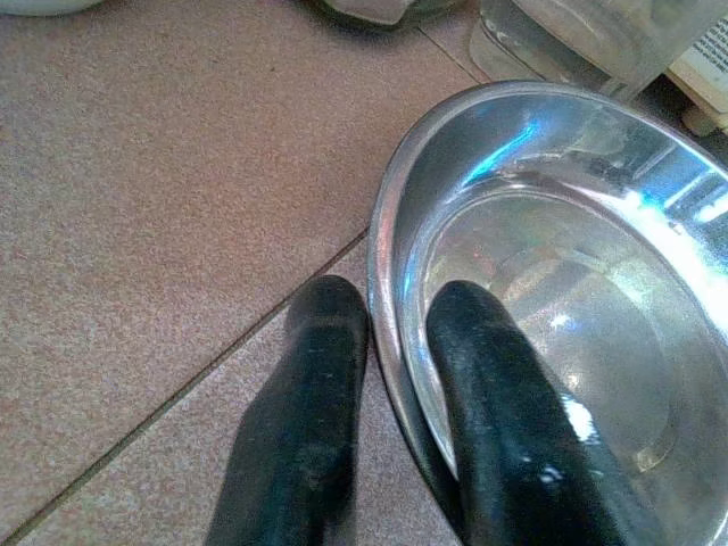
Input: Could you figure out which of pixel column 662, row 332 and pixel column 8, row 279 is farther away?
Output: Looks like pixel column 662, row 332.
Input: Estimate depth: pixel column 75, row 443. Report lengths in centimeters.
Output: 9.4 cm.
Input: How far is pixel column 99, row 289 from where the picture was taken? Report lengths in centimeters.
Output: Roughly 10.8 cm from the viewpoint.
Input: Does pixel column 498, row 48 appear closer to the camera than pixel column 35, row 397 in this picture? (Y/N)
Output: N
